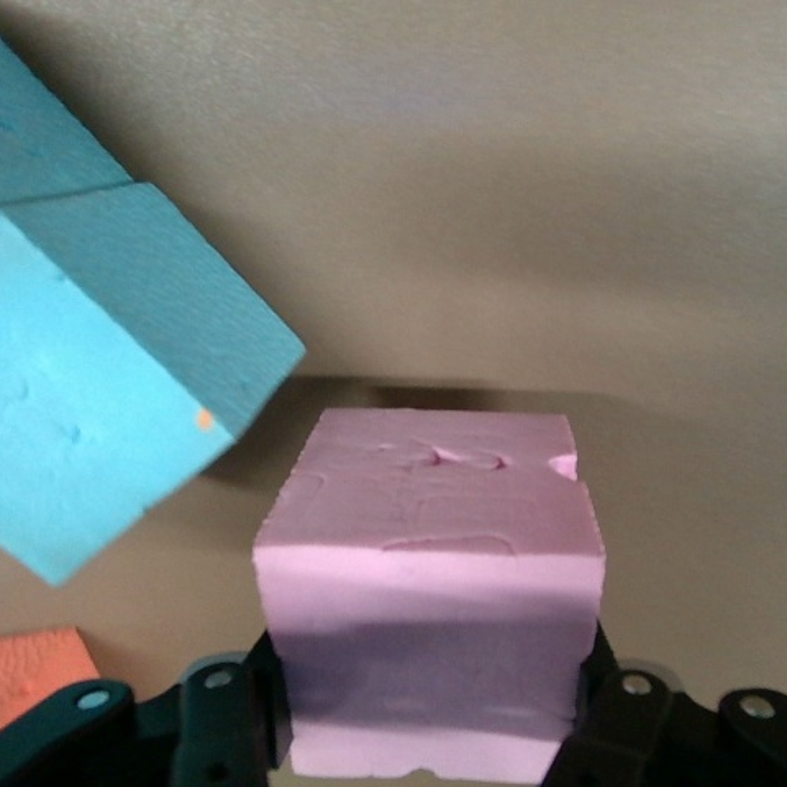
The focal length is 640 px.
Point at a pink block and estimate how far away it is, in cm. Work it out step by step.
Location: (430, 548)
Opposite edges: (261, 590), (599, 600)
Span in the image = sqrt((599 - 261)**2 + (600 - 590)**2) = 338 px
True span ~ 6.2 cm
Depth = focal length * true span / span in the image = 640 * 6.2 / 338 = 11.7 cm
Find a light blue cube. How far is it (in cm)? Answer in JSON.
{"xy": [117, 356], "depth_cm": 12.2}
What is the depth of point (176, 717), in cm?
10.9
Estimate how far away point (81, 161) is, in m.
0.149
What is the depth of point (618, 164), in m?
0.165
